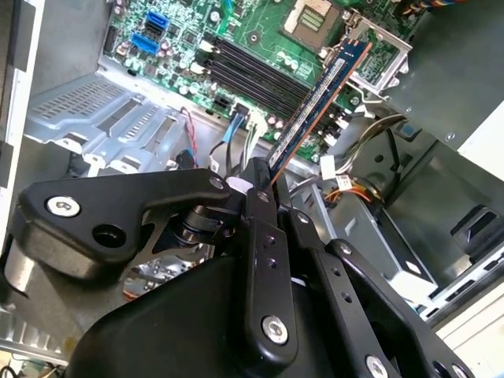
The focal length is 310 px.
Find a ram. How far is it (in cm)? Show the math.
Position in the image: (319, 103)
Edge pixels: (269, 164), (359, 41)
Size in pixels = sqrt((359 - 269)^2 + (164 - 41)^2) = 152 px
Physical size: about 6.5 cm
Distance = focal length * physical size / size in pixels = 310 * 6.5 / 152 = 13.3 cm
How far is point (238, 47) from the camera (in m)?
0.28
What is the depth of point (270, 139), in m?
0.34
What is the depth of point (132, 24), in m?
0.28
